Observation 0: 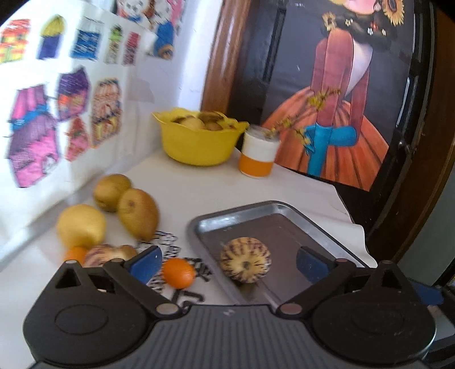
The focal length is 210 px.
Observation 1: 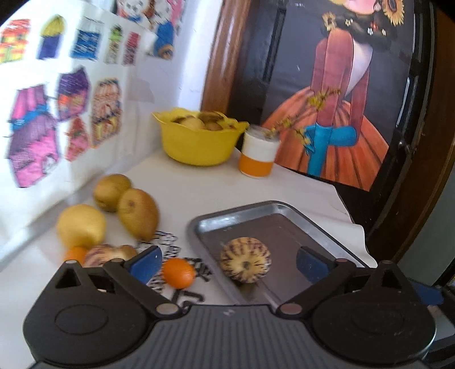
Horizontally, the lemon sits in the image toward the left.
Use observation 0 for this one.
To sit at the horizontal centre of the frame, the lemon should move right.
